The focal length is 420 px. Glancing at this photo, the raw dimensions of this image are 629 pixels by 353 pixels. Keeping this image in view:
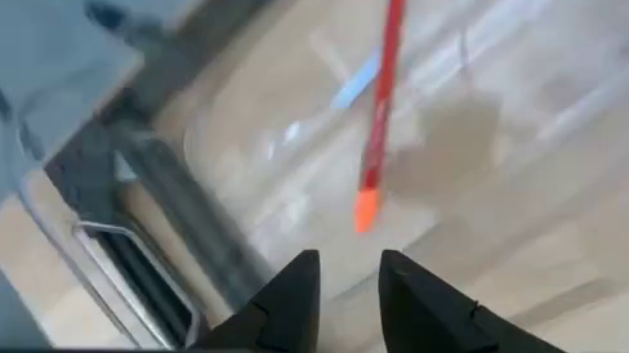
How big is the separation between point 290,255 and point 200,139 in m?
0.095

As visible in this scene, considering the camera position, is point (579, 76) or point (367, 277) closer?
point (579, 76)

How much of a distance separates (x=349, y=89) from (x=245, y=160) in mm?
78

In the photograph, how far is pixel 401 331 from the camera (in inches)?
3.23

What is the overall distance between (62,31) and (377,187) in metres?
1.426

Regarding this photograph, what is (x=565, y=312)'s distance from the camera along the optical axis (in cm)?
21.8

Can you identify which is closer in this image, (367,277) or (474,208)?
(474,208)

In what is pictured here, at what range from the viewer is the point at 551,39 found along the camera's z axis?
0.208m

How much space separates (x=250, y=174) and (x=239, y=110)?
0.040m

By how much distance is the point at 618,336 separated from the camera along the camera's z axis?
0.694 feet

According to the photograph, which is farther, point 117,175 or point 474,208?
point 117,175

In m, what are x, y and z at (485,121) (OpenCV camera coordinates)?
(0.089, -0.029, 0.221)

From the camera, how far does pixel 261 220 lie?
0.264 metres

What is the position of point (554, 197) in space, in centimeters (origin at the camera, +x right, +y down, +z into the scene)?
(12.4, 1.1, 21.4)

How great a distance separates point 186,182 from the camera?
0.272 m

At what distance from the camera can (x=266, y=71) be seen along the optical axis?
0.831ft

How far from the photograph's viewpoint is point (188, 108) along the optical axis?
0.890 ft
